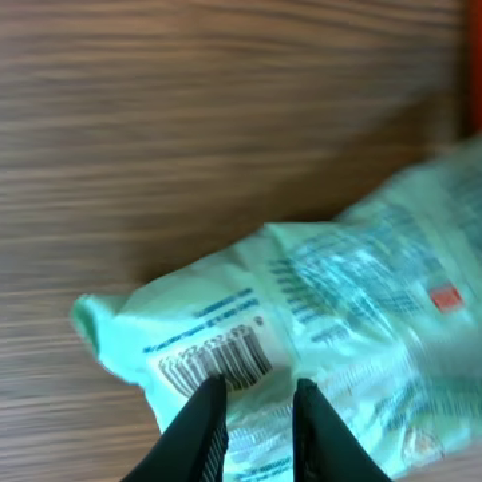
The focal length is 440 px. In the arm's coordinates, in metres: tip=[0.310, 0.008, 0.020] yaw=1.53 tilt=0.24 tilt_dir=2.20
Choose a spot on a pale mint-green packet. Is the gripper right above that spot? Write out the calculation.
Pale mint-green packet: pixel (411, 308)
Going straight down, the gripper lands at: (256, 392)
Offset right in the picture ~ 0.040 m
Offset up in the picture ~ 0.014 m
Picture right, in the arm's axes = (cos(yaw), sin(yaw)) = (cos(1.53), sin(1.53)) = (0.041, 0.999)
Picture up, in the arm's axes = (-sin(yaw), cos(yaw)) = (-0.999, 0.041)
Move = offset right * picture right + offset up * picture up = 0.040 * (0.041, 0.999) + 0.014 * (-0.999, 0.041) = (-0.012, 0.041) m
Goal = tip + move = (0.310, 0.008) + (-0.012, 0.041) = (0.298, 0.049) m
Distance to move = sqrt((-0.012)**2 + 0.041**2) = 0.043 m
Lined up (within 0.02 m)? 0.043 >= 0.02, so no
